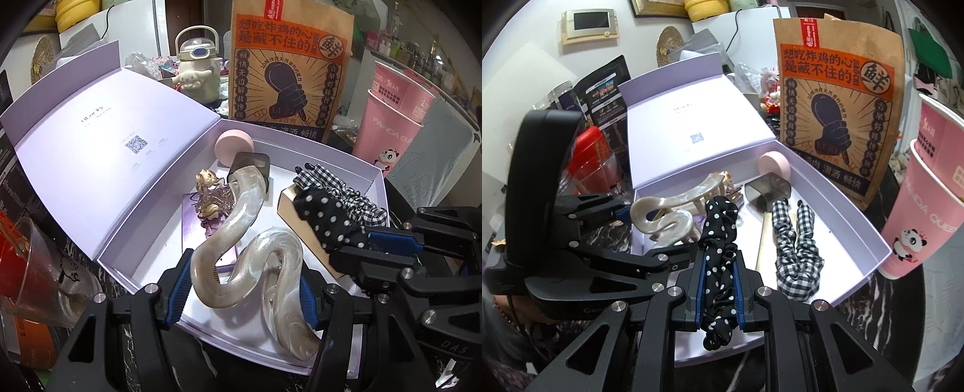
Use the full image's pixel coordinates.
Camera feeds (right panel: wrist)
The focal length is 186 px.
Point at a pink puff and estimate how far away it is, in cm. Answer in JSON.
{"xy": [775, 165], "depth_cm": 23.1}
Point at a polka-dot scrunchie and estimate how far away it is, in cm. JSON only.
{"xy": [720, 241], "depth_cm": 10.9}
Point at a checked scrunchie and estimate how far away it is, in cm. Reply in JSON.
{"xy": [795, 241], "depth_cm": 13.6}
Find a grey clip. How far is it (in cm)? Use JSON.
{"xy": [768, 190], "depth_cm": 21.3}
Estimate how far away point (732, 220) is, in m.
0.122
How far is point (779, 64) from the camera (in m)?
0.168
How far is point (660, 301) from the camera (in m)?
0.069
